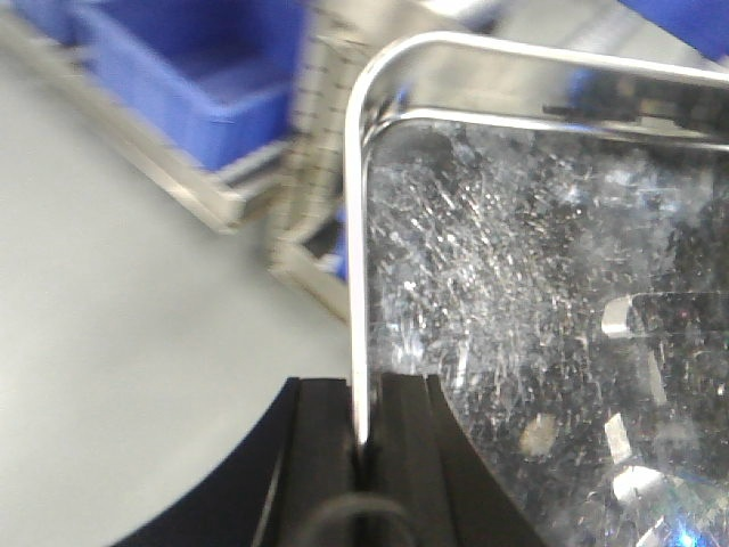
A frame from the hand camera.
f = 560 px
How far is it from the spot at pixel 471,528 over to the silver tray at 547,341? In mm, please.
115 millimetres

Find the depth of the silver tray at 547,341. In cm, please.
18.2 centimetres

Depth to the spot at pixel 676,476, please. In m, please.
0.185 metres

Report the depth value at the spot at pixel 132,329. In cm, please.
124.2 centimetres

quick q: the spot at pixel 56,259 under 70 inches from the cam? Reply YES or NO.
YES

